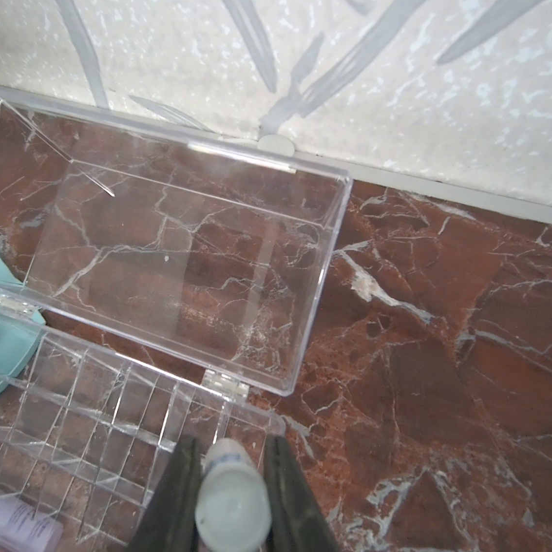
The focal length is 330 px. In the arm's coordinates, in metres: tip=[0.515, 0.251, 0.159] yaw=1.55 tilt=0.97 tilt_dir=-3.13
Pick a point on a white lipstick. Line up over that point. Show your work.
White lipstick: at (232, 504)
Where the gripper would land: (231, 449)
Offset right in the image ~ 0.000 m
Offset up in the image ~ -0.011 m
Image right, in the arm's axes = (cos(yaw), sin(yaw)) = (cos(1.55), sin(1.55)) = (0.021, 1.000)
Image up, in the arm's axes = (-sin(yaw), cos(yaw)) = (-1.000, 0.021)
Move = offset right * image right + offset up * image up = 0.000 * (0.021, 1.000) + (-0.011) * (-1.000, 0.021) = (0.011, 0.000) m
Goal = tip + move = (0.515, 0.251) + (0.011, 0.000) = (0.526, 0.251) m
Distance to move = sqrt(0.011**2 + 0.000**2) = 0.011 m
Lined up before the move (within 0.02 m)? 0.011 < 0.02, so yes
